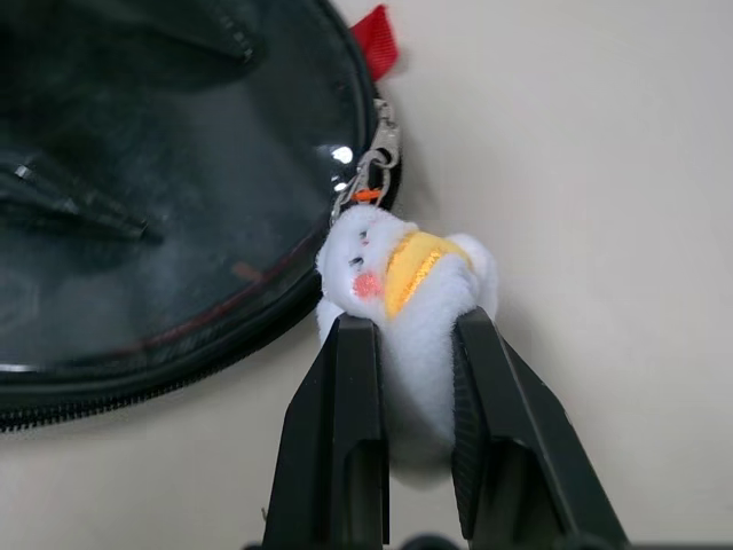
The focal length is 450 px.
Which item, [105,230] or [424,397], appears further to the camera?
[105,230]

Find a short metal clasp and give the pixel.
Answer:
(369, 166)

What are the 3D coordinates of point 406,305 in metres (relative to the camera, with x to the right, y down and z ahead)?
(0.008, 0.005, 0.079)

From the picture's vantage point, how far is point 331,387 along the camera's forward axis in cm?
6.8

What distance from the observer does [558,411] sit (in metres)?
0.066

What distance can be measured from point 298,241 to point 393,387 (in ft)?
0.206

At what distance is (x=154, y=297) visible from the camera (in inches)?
4.76

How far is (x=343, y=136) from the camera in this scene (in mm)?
143

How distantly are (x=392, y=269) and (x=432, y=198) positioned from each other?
8.1 centimetres

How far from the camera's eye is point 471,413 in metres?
0.065

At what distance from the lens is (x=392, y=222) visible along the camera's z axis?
9.3 cm

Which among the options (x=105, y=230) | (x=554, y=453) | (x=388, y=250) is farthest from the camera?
(x=105, y=230)

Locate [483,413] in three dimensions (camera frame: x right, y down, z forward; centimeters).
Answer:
(1.7, 1.9, 6.3)

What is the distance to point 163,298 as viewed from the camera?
121 mm

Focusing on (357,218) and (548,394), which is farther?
(357,218)

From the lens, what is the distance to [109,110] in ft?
0.454

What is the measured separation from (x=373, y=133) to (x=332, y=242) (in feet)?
0.186

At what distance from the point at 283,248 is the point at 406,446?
0.068 meters

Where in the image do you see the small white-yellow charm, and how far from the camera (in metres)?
(407,288), 0.080 metres
